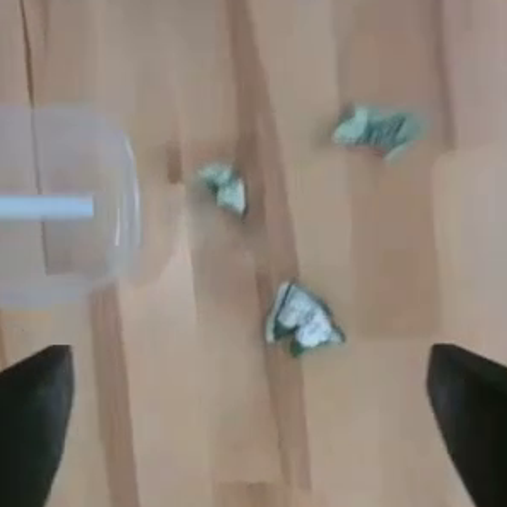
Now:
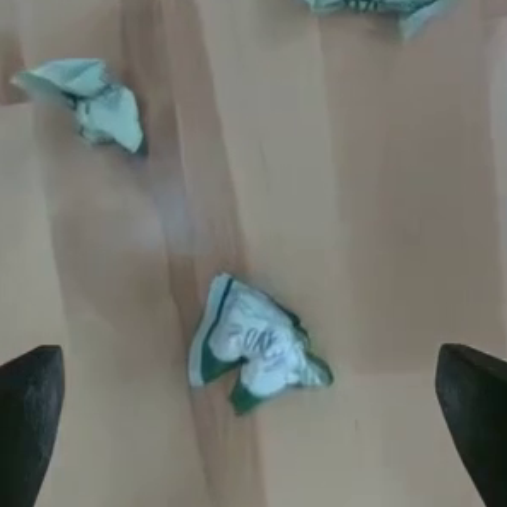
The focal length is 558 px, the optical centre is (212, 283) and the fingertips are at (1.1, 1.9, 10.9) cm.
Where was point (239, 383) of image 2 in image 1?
[294, 339]
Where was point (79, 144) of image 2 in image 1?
[211, 208]
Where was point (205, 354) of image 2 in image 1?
[276, 324]
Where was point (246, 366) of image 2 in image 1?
[298, 330]
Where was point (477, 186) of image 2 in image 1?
[426, 242]
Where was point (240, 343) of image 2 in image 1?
[296, 317]
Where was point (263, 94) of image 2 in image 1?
[313, 186]
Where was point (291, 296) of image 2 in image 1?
[324, 293]
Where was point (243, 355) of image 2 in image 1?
[297, 324]
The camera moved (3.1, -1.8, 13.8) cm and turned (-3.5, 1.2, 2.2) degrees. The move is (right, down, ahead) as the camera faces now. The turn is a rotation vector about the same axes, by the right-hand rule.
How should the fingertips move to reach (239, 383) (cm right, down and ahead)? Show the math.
Match in image 1: (294, 339)
Lens distortion: small
Corrected for the turn = (294, 339) rotated by (3.5, -1.2, -2.2) degrees = (283, 302)
Shift in y = 302 - 383 = -81 px
Pixels from centre = 302 - 283 = 19 px
Depth = (focal length * move down - pixels from centre * move ahead) / shift = (558 * (-1.8) - 19 * 13.8) / (-81) = (-1004.4 - 262.2) / (-81) = -1266.6 / (-81) = 15.6 cm
Right of the camera = (x - centre x) * depth / focal length = (239 - 212) * 15.6 / 558 = 0.8 cm
Down from the camera = (y - centre y) * depth / focal length = (383 - 283) * 15.6 / 558 = 2.8 cm
From the fingertips = (right, down, depth) - fingertips = (0.8, 2.8, 15.6) - (1.1, 1.9, 10.9) = (-0.3, 0.9, 4.7) cm
Between the fingers? no
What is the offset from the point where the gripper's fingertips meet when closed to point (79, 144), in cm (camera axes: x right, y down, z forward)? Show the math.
Match in image 1: (211, 208)
Lens distortion: small
Corrected for the turn = (211, 208) rotated by (3.5, -1.2, -2.2) degrees = (196, 173)
Shift in x = 196 - 79 = 117 px
Pixels from centre = 196 - 212 = -16 px
Depth = (focal length * move right - pixels from centre * move ahead) / shift = (558 * 3.1 - (-16) * 13.8) / 117 = (1729.8 - (-220.8)) / 117 = 1950.6 / 117 = 16.7 cm
Right of the camera = (x - centre x) * depth / focal length = (79 - 212) * 16.7 / 558 = -4.0 cm
Down from the camera = (y - centre y) * depth / focal length = (144 - 283) * 16.7 / 558 = -4.2 cm
From the fingertips = (right, down, depth) - fingertips = (-4.0, -4.2, 16.7) - (1.1, 1.9, 10.9) = (-5.1, -6.1, 5.8) cm
Between the fingers? no
